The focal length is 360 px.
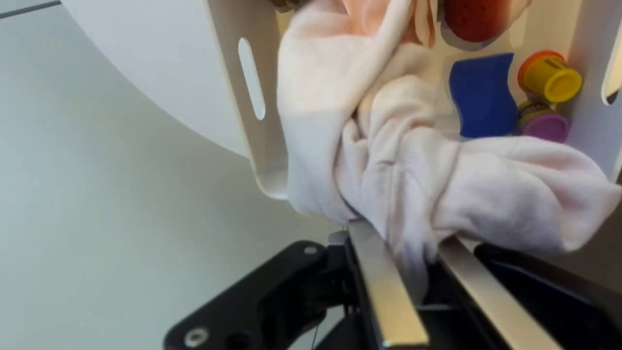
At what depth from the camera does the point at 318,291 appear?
0.117 m

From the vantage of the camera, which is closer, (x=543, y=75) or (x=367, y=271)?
(x=367, y=271)

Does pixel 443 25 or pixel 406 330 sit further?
pixel 443 25

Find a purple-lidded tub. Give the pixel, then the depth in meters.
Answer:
(545,125), 0.441 meters

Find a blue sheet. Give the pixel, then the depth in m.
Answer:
(484, 95), 0.460 m

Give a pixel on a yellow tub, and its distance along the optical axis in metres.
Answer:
(549, 80), 0.401 metres

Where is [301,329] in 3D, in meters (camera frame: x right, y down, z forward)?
(-0.003, 0.049, 0.114)

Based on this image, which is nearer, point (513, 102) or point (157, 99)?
point (513, 102)

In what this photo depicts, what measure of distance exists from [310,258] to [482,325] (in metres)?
0.050

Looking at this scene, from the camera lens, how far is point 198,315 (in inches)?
3.32

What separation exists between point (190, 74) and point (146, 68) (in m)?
0.077

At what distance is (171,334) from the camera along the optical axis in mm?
78

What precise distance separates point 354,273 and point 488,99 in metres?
0.435

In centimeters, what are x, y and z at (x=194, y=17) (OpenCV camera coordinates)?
(-16.7, -22.5, 50.5)

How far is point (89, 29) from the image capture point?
554mm

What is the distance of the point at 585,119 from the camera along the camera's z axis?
40.9 centimetres

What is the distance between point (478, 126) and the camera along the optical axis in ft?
1.590

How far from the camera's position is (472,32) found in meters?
0.386

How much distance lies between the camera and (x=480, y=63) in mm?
442

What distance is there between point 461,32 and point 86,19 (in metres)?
0.536

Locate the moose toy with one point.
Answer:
(283, 5)
